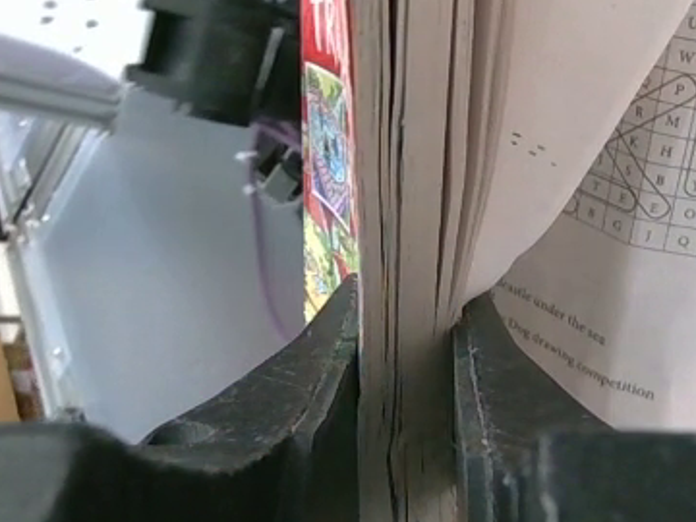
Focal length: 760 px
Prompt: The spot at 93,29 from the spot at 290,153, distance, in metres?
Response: 0.164 metres.

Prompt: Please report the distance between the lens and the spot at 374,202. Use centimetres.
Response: 10.2 centimetres.

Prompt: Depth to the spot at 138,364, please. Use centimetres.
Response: 77.6 centimetres.

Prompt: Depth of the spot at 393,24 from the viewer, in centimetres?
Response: 9.1 centimetres.

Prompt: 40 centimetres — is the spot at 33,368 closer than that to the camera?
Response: No.

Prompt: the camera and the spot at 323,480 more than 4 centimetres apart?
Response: Yes.

